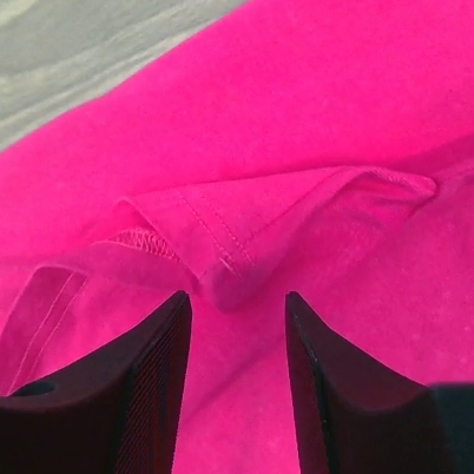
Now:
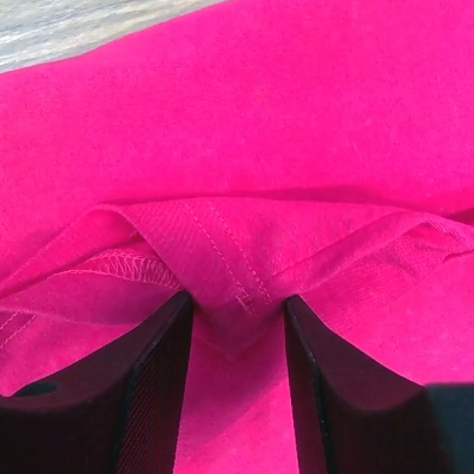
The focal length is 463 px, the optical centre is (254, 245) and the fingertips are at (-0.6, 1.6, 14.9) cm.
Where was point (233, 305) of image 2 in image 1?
[219, 267]
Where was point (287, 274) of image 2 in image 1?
[260, 235]
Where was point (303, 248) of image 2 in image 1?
[272, 212]
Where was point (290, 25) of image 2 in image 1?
[245, 40]
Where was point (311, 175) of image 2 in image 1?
[284, 154]
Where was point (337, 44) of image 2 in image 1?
[286, 45]
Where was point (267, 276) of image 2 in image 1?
[244, 239]
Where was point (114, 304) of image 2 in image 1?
[139, 273]
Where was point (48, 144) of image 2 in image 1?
[89, 159]
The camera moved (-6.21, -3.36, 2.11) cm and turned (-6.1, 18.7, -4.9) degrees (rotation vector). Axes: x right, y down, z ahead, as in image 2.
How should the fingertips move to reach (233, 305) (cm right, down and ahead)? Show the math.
In image 1: (219, 267)
Lens distortion: small
Corrected for the turn = (219, 267) rotated by (6.1, -18.7, 4.9) degrees = (57, 207)
Disparity in x = 57 − 233 = -176 px
Pixels from centre = 57 − 254 = -197 px
Depth = (focal length × move right − pixels from centre × move ahead) ÷ disparity = (463 × (-6.21) − (-197) × 2.11) ÷ (-176) = (-2875.23 − (-415.67)) ÷ (-176) = -2459.56 ÷ (-176) = 14.0 cm
Right of the camera = (x − centre x) × depth ÷ focal length = (233 − 254) × 14.0 ÷ 463 = -0.6 cm
Down from the camera = (y − centre y) × depth ÷ focal length = (305 − 245) × 14.0 ÷ 463 = 1.8 cm
Offset = (right, down, depth) − fingertips = (-0.6, 1.8, 14.0) − (-0.6, 1.6, 14.9) = (0.0, 0.2, -0.9) cm
If I closed now, would that point be between the fingertips? yes
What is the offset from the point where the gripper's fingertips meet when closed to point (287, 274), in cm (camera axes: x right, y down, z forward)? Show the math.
In image 1: (260, 235)
Lens distortion: small
Corrected for the turn = (260, 235) rotated by (6.1, -18.7, 4.9) degrees = (107, 177)
Disparity in x = 107 − 287 = -180 px
Pixels from centre = 107 − 254 = -147 px
Depth = (focal length × move right − pixels from centre × move ahead) ÷ disparity = (463 × (-6.21) − (-147) × 2.11) ÷ (-180) = (-2875.23 − (-310.17)) ÷ (-180) = -2565.06 ÷ (-180) = 14.3 cm
Right of the camera = (x − centre x) × depth ÷ focal length = (287 − 254) × 14.3 ÷ 463 = 1.0 cm
Down from the camera = (y − centre y) × depth ÷ focal length = (274 − 245) × 14.3 ÷ 463 = 0.9 cm
Offset = (right, down, depth) − fingertips = (1.0, 0.9, 14.3) − (-0.6, 1.6, 14.9) = (1.6, -0.7, -0.6) cm
If I closed now, would that point be between the fingertips? yes
